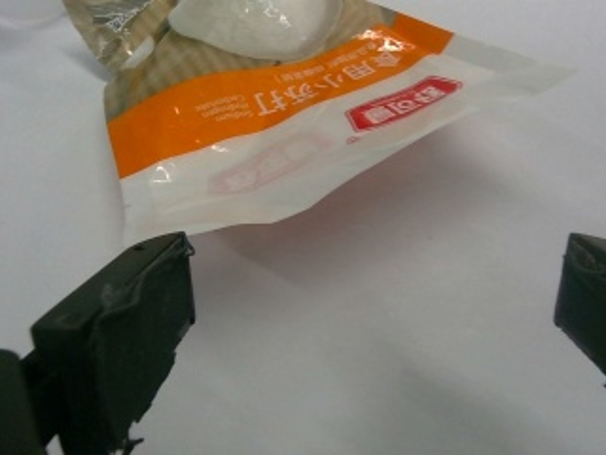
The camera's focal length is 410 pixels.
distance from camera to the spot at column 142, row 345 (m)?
0.074 meters.
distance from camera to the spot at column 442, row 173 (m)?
0.180 meters.
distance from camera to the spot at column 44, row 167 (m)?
0.197 meters.
